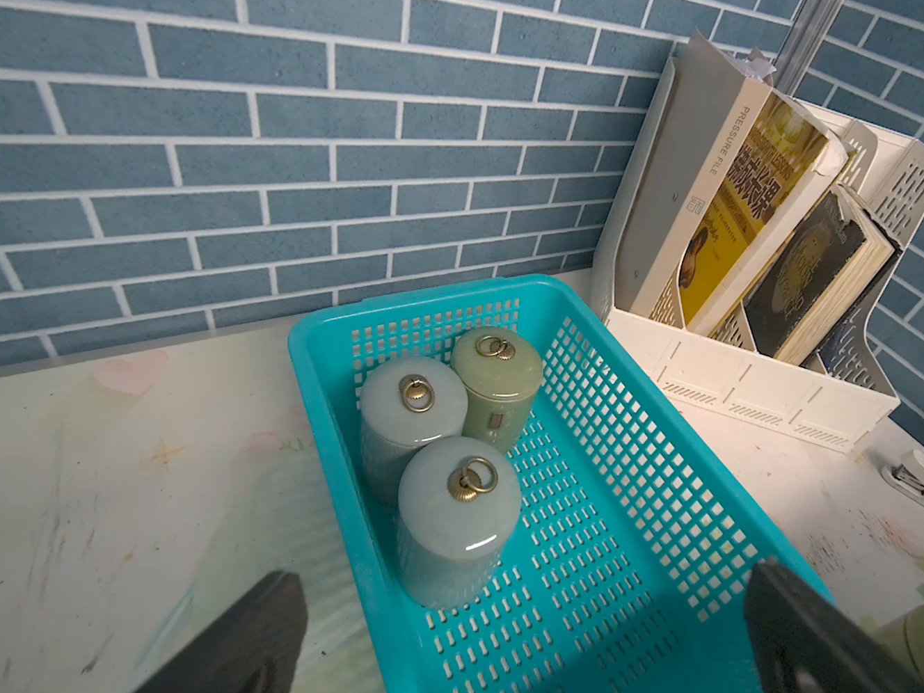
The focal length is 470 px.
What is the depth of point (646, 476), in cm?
39.1
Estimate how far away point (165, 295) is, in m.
0.45
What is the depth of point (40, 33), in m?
0.30
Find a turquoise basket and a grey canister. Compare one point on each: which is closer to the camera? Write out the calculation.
Turquoise basket: pixel (611, 602), depth: about 36.7 cm
Grey canister: pixel (458, 486), depth: about 29.9 cm
Comparison: 29.9 < 36.7
Closer to the camera: grey canister
